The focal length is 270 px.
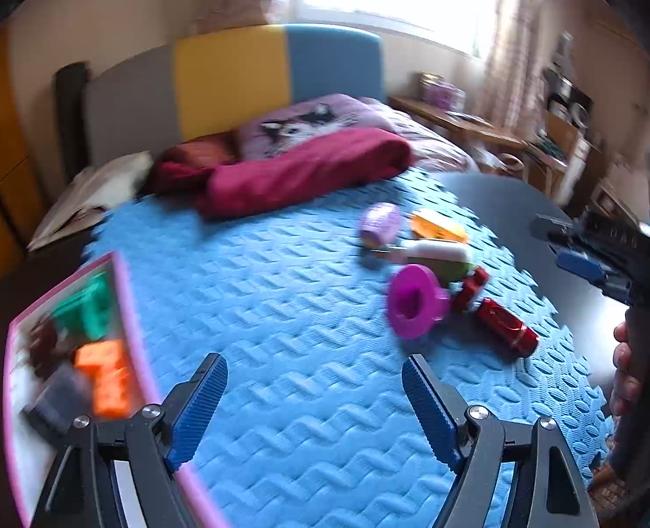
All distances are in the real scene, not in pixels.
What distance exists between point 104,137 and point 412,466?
1.114 meters

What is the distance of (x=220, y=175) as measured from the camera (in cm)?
31.5

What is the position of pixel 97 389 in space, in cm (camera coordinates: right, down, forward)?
(-16.8, 9.0, 12.7)

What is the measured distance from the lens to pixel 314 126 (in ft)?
2.147

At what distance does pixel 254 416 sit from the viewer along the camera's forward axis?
155 mm

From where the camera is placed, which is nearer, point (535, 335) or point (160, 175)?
point (535, 335)

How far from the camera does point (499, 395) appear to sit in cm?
16.6

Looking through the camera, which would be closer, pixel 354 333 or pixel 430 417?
pixel 430 417

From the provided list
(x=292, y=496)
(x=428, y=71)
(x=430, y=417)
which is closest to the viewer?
(x=430, y=417)

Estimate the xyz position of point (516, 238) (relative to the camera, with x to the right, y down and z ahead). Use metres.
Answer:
(0.299, -0.045, 0.339)

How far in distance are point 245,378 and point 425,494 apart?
15.4 centimetres

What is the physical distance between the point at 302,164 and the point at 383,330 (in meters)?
0.246

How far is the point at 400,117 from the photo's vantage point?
2.171 feet

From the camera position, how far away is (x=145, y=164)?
1.895ft

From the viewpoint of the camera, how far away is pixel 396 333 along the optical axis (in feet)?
0.676

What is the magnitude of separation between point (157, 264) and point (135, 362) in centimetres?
14.0

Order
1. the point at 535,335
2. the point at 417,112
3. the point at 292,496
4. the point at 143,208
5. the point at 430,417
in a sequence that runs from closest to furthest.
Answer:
the point at 430,417 → the point at 292,496 → the point at 535,335 → the point at 143,208 → the point at 417,112

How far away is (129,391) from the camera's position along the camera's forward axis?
149 mm

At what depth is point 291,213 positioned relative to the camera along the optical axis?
0.323 meters

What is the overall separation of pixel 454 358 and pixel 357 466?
0.379 feet

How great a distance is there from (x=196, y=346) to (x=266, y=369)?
61 mm

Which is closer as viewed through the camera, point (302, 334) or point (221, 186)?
point (302, 334)

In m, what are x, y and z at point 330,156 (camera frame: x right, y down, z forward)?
(0.008, -0.147, 0.347)
